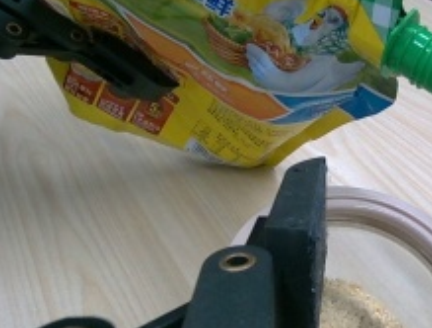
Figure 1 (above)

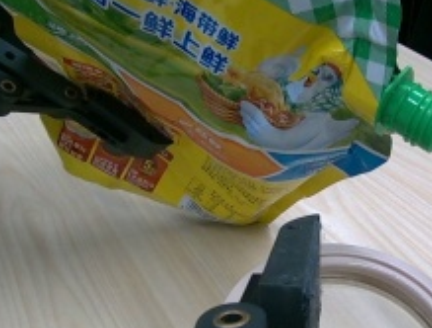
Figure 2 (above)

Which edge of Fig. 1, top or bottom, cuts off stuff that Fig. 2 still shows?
top
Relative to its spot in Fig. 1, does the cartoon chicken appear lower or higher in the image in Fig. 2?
lower
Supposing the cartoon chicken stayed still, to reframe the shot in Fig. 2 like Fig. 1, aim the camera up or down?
down
